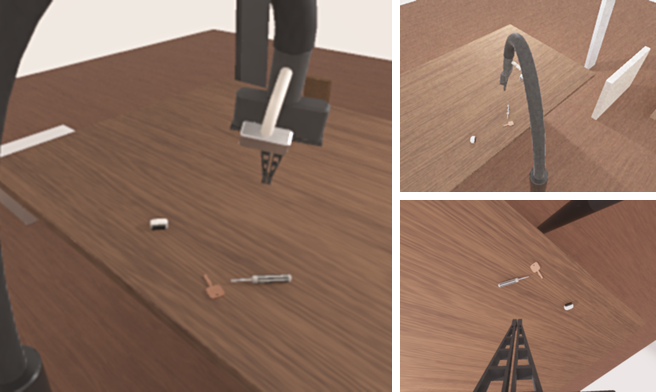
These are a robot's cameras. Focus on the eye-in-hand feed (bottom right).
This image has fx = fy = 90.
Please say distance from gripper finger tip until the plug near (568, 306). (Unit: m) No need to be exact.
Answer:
about 0.32 m
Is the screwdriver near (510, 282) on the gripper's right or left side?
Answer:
left
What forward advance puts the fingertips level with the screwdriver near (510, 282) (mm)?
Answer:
about 187 mm
